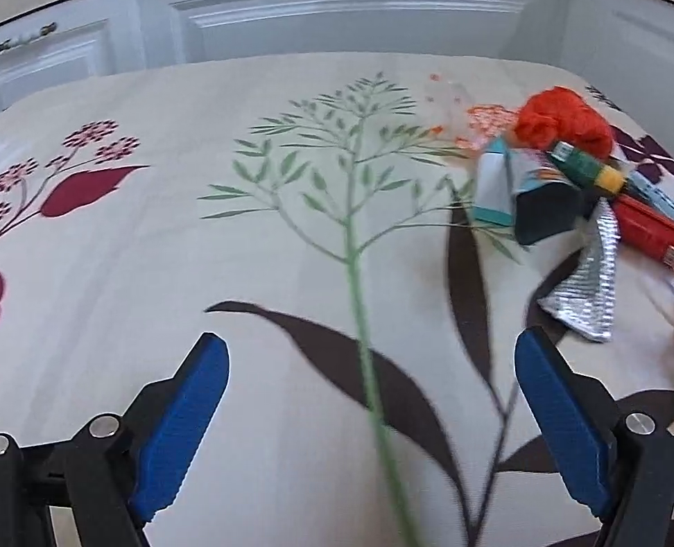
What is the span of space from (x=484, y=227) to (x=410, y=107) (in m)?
0.160

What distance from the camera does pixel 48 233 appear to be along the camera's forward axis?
0.226 metres

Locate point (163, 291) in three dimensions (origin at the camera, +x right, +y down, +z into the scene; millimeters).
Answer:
(-82, 10, 189)

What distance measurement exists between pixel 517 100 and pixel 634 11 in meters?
0.483

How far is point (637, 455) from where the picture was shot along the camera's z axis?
60mm

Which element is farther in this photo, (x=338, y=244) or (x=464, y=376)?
(x=338, y=244)

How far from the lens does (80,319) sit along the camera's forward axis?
0.176 meters

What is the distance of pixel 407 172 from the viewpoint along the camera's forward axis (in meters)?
0.252

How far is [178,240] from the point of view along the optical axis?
0.705 feet

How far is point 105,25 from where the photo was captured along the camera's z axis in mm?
512

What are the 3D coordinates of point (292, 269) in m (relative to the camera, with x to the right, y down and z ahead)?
(-0.021, -0.002, 0.197)

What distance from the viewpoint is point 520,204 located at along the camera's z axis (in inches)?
6.01

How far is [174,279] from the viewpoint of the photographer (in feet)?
0.639

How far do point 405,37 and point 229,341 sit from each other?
0.673 meters

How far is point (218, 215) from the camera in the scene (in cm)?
22.8

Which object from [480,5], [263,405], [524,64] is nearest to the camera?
[263,405]

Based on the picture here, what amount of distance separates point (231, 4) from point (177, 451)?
67.3cm

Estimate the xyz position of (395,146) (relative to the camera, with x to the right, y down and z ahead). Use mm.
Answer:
(39, -86, 277)

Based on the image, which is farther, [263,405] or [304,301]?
[304,301]

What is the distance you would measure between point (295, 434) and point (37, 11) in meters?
0.724

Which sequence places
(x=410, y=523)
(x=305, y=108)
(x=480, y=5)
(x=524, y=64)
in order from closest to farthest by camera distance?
(x=410, y=523), (x=305, y=108), (x=524, y=64), (x=480, y=5)

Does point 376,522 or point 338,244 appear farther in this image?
point 338,244
